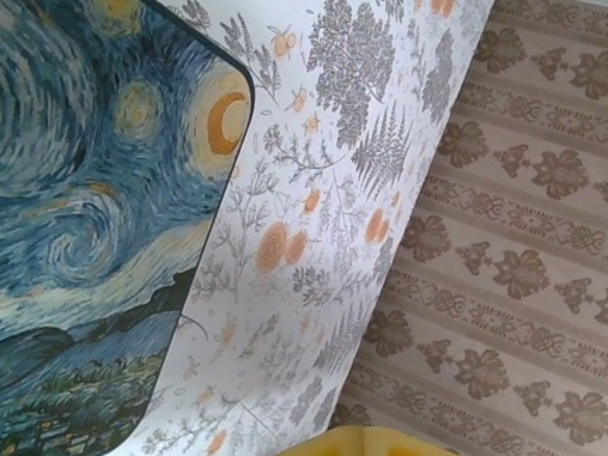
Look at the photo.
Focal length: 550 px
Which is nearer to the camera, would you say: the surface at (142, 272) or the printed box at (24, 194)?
printed box at (24, 194)
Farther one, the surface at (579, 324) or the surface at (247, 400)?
surface at (579, 324)
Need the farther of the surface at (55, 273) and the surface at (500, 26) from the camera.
surface at (500, 26)
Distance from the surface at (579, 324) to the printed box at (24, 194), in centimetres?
69.0
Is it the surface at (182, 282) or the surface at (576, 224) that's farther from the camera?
surface at (576, 224)
